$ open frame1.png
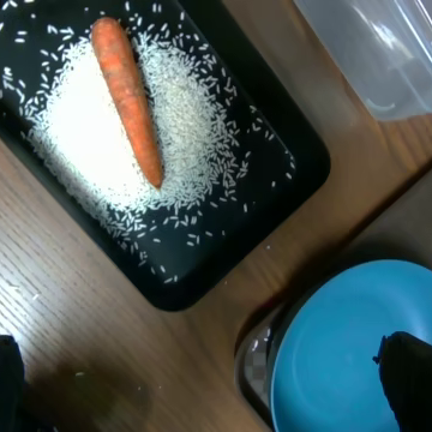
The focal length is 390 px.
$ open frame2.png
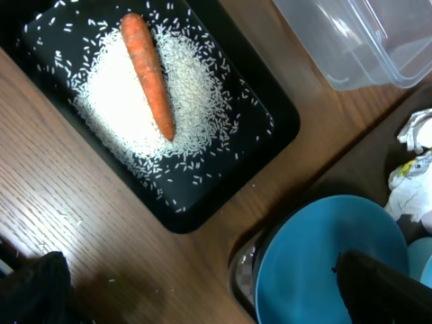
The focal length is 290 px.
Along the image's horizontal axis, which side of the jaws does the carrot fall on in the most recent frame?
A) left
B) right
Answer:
A) left
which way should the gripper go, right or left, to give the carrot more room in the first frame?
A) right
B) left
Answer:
A) right
